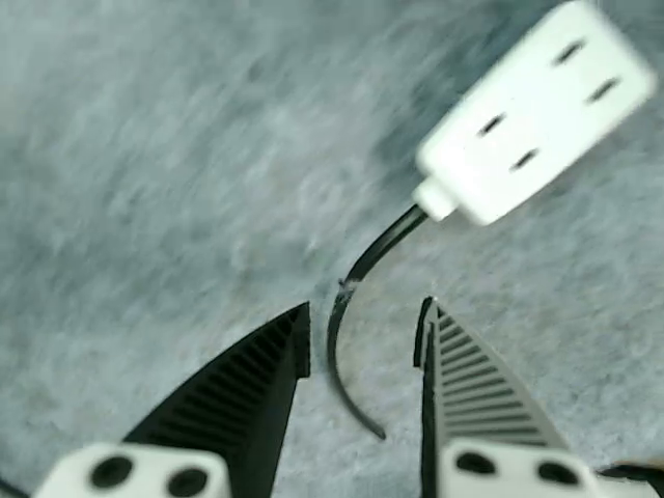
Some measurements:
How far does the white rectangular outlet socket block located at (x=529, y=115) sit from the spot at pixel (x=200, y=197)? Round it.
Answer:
My estimate is 9 centimeters.
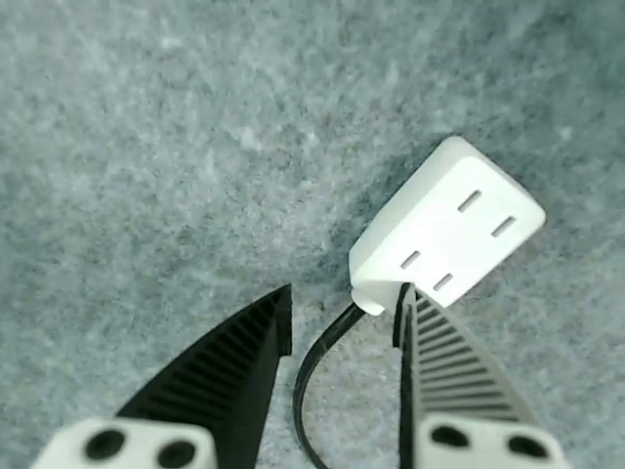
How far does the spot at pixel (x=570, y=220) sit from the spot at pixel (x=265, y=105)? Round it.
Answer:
My estimate is 10 centimeters.
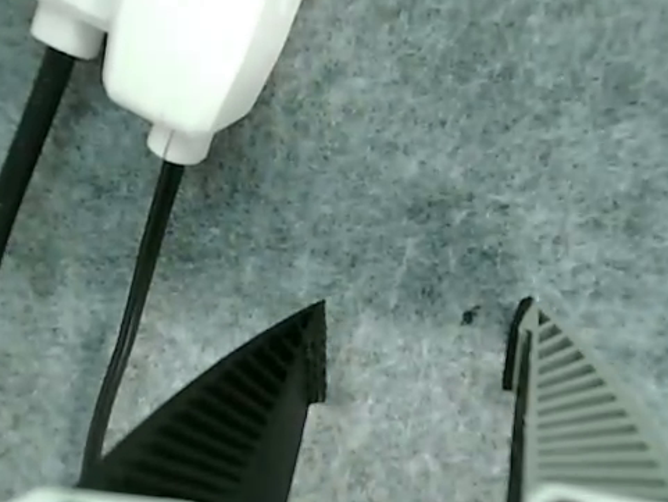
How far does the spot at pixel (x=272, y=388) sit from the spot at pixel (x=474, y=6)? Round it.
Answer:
My estimate is 7 centimeters.
